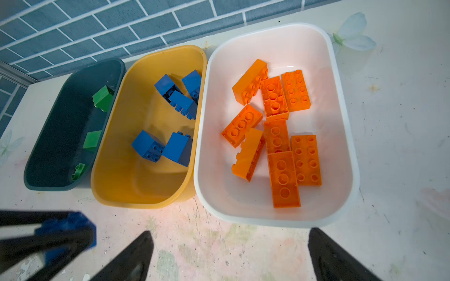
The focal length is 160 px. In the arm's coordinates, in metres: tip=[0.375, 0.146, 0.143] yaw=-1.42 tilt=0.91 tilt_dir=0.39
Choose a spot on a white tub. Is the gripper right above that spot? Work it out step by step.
White tub: at (243, 219)
Where the gripper would land: (256, 226)
Gap right in the picture: about -0.003 m
Gap up in the picture: about 0.009 m
Picture right, in the arm's axes = (cos(yaw), sin(yaw)) = (cos(-1.42), sin(-1.42)) = (0.150, -0.989)
Picture up, in the arm's axes = (-sin(yaw), cos(yaw)) = (0.989, 0.150)
Move = gap right * picture right + gap up * picture up = -0.003 * (0.150, -0.989) + 0.009 * (0.989, 0.150) = (0.008, 0.004) m
Goal = tip + move = (0.375, 0.146) + (0.008, 0.004) = (0.383, 0.150) m
Distance to move = sqrt(0.008^2 + 0.004^2) = 0.009 m
Lined up (within 0.02 m)? 0.009 < 0.02, so yes
